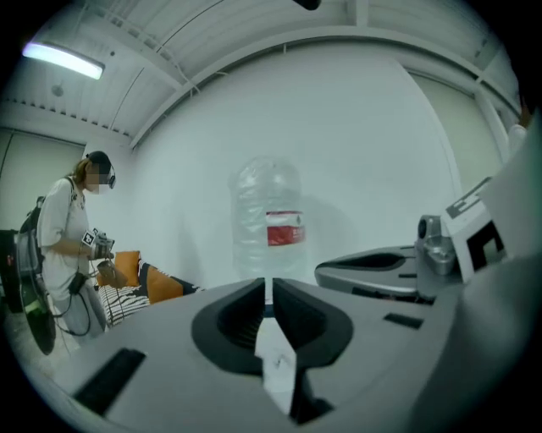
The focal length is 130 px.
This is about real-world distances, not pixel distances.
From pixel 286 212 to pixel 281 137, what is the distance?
539mm

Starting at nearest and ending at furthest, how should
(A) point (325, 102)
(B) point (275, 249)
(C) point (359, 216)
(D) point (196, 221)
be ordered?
1. (B) point (275, 249)
2. (C) point (359, 216)
3. (A) point (325, 102)
4. (D) point (196, 221)

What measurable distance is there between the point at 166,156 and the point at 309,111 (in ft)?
4.961

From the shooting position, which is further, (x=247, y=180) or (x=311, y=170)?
(x=311, y=170)

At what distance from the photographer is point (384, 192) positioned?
48.3cm

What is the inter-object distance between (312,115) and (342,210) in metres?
0.574

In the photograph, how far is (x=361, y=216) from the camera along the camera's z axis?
521mm

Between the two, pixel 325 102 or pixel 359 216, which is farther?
pixel 325 102

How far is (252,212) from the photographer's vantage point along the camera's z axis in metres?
0.379

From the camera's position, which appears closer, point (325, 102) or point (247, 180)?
point (247, 180)

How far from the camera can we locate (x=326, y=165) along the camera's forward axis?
0.586 meters

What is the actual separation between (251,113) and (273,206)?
2.683 feet

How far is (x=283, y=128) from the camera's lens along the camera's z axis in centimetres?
67.2

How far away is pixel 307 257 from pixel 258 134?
0.783 m

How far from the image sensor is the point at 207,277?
2.675 ft

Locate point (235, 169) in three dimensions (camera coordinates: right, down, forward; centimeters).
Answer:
(-22.9, -30.2, 77.2)

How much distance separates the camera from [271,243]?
0.363 m

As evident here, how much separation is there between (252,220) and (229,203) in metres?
0.452

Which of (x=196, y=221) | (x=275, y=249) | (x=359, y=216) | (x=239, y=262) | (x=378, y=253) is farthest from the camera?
(x=196, y=221)

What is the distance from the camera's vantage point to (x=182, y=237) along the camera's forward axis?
0.928 metres

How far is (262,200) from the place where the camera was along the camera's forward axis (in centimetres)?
37.4

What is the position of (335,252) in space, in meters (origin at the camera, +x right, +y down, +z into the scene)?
(0.305, 0.169, 0.551)

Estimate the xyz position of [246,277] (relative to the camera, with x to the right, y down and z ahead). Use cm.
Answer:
(-8.3, 20.7, 40.2)
